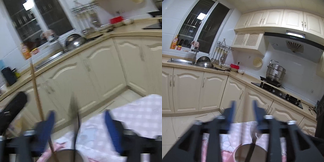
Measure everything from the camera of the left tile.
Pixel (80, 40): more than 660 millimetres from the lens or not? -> yes
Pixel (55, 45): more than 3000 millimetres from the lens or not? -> no
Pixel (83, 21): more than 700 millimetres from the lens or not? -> yes
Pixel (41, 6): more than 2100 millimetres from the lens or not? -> no
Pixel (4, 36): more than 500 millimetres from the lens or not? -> yes
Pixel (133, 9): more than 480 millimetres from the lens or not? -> yes
